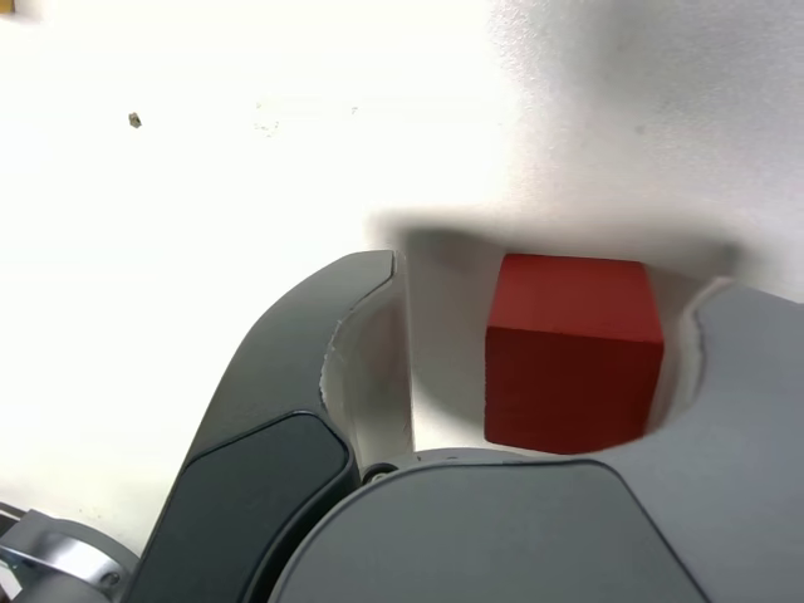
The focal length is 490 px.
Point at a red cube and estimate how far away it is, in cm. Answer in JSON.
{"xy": [572, 353], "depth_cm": 11.3}
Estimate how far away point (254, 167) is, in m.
0.161
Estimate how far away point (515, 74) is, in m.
0.125
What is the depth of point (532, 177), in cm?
13.7
